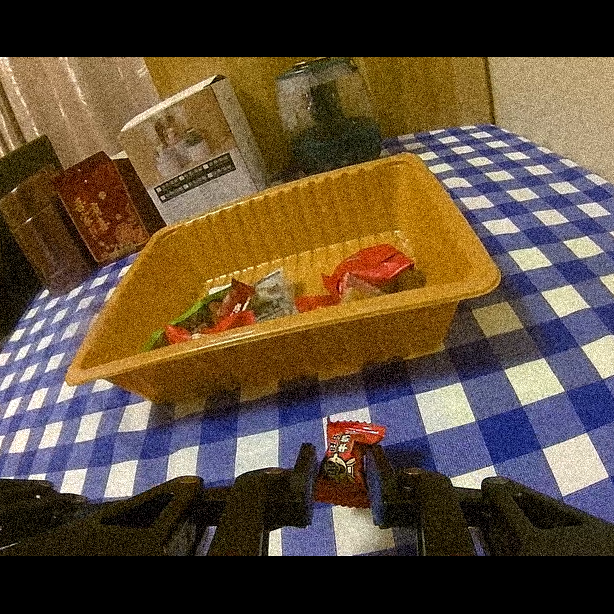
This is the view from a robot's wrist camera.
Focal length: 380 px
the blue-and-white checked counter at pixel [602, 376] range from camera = 17.0 centimetres
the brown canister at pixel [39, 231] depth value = 47.6 centimetres
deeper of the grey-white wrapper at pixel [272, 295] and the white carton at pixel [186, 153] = the white carton
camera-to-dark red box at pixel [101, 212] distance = 49.5 centimetres
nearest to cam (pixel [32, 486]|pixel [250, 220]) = pixel [32, 486]
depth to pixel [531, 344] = 20.6 centimetres
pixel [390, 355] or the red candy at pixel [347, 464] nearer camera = the red candy at pixel [347, 464]
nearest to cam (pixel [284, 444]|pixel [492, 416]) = pixel [492, 416]
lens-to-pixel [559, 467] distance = 14.3 centimetres
